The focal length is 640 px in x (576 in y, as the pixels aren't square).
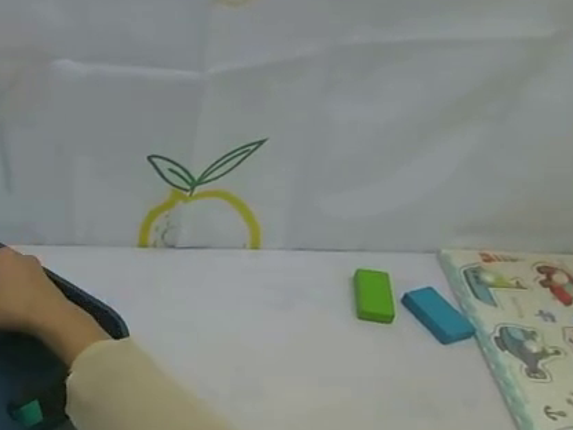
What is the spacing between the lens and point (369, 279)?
0.705 metres

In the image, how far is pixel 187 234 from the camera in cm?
68.8

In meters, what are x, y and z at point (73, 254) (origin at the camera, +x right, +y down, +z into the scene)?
(-0.224, 0.049, 0.680)

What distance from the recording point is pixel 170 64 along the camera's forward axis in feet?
1.717

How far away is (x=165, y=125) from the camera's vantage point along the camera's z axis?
573mm

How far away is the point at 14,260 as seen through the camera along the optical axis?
0.520 m

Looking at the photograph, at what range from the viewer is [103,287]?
0.658 meters

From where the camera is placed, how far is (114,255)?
69.6cm

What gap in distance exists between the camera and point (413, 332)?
2.204 feet

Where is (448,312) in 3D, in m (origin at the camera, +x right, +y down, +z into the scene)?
(0.140, 0.102, 0.697)

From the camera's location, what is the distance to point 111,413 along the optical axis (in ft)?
1.281
